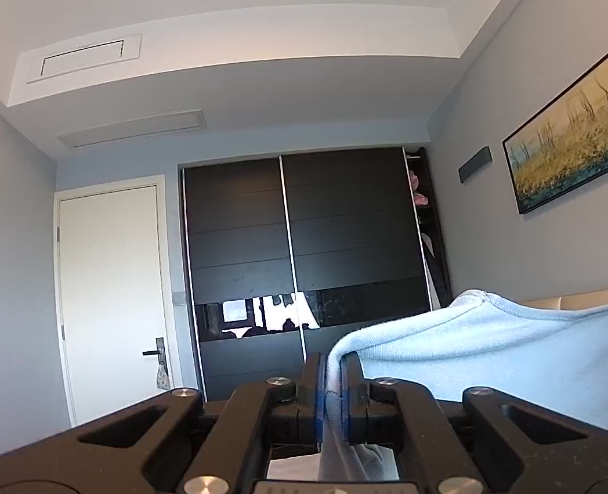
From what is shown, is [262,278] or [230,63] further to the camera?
[262,278]

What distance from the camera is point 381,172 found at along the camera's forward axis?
3000 mm

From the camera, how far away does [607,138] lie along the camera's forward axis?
128.8 cm

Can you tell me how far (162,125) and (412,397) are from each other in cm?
280.9

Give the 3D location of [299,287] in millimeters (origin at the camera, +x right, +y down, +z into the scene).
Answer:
(-29, 262, 2807)

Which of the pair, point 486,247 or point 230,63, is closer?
point 230,63

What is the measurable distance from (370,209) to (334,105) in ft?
2.46

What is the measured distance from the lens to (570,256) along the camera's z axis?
63.76 inches

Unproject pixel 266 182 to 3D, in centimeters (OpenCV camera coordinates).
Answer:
(-25.5, -43.4, 290.8)

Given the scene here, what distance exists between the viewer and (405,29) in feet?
7.24

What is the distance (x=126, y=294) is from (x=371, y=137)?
2.00 meters

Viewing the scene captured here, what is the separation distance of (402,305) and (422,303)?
143 millimetres

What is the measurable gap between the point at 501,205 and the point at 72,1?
99.83 inches

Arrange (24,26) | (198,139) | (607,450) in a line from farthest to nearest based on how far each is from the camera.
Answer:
(198,139)
(24,26)
(607,450)

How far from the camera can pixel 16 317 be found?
81.12 inches

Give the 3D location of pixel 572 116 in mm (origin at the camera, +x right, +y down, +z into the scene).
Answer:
(1083, -541, 1465)

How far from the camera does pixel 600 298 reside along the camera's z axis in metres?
1.35

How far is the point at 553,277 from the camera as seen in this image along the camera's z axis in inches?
69.00

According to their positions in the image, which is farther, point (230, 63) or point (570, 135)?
point (230, 63)

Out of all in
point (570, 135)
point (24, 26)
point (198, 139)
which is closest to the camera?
point (570, 135)

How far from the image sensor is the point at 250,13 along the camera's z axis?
7.005 ft

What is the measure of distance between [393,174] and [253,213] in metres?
1.01

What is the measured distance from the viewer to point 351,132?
2.99 m
